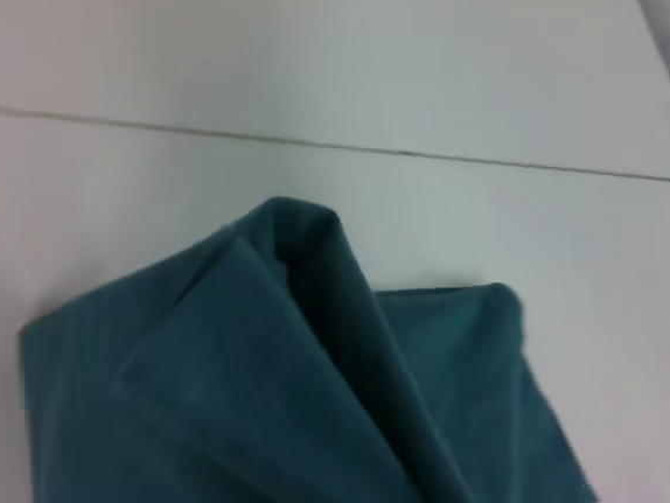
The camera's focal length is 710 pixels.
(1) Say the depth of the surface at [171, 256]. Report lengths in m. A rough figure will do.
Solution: That's 0.36 meters.
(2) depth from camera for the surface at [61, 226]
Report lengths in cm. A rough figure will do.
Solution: 34 centimeters.
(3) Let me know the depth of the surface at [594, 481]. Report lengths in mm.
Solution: 493 millimeters from the camera.
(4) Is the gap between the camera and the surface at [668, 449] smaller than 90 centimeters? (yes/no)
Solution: Yes
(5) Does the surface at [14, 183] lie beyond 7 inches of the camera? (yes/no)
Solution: Yes
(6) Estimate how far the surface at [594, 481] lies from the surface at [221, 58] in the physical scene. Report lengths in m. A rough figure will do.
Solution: It comes to 0.37 meters.
